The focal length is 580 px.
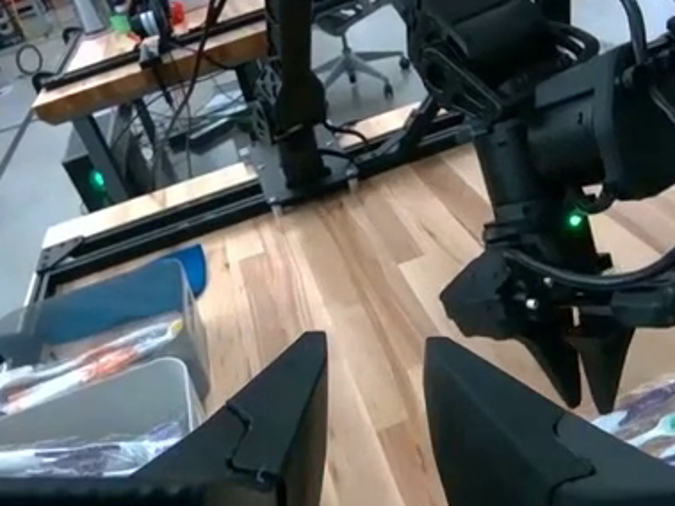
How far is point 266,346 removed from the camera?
1.870ft

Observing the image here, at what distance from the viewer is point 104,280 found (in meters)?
0.74

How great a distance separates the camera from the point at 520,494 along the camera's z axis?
0.07 meters

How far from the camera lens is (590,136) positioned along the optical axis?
29.9 cm

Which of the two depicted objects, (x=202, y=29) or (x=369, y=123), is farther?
(x=202, y=29)

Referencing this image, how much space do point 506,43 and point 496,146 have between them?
0.06 meters

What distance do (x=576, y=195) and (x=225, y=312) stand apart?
1.314 feet

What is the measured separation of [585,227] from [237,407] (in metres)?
0.34

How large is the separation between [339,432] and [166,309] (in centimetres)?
28.4

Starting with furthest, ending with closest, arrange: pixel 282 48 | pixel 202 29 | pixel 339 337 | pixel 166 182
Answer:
1. pixel 166 182
2. pixel 202 29
3. pixel 282 48
4. pixel 339 337

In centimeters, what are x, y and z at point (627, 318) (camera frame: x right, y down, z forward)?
(15.9, 3.6, 31.6)

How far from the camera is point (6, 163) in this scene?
13.138 feet

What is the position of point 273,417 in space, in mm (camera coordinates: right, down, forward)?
(-8, 21, 71)

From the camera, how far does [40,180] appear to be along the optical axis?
357.6cm

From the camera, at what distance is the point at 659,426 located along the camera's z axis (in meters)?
0.40

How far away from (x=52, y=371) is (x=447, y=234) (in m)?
0.43

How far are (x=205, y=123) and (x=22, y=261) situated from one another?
1.12 meters

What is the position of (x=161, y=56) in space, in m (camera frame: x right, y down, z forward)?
(-0.507, -0.564, 1.659)

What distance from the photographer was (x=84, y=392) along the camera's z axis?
1.508 ft

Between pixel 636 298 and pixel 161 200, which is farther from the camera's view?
pixel 161 200

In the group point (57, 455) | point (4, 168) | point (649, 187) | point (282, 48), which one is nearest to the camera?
point (649, 187)

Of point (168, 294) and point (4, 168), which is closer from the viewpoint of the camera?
point (168, 294)

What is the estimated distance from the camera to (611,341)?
0.35m
